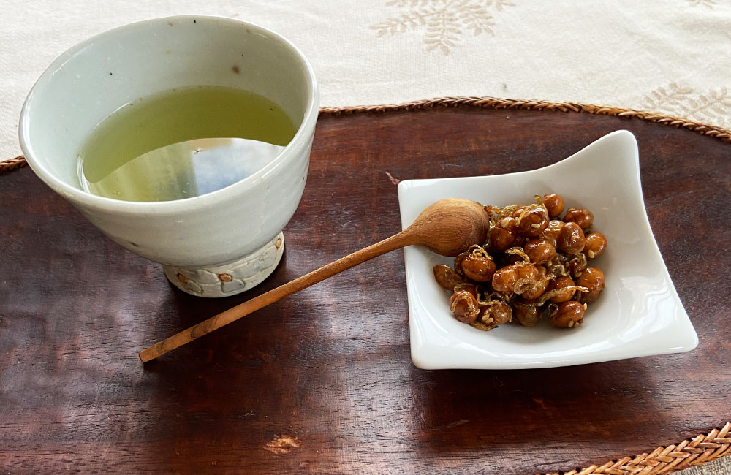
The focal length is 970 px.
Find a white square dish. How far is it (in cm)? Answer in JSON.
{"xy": [624, 268], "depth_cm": 31.9}
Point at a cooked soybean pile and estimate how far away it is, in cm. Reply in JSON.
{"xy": [528, 267], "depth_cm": 30.7}
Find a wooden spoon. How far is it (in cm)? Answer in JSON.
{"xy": [426, 233], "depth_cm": 32.2}
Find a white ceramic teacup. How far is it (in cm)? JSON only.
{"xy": [162, 64], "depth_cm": 33.4}
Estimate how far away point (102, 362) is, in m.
0.313
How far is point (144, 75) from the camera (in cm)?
33.4
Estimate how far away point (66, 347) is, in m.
0.317
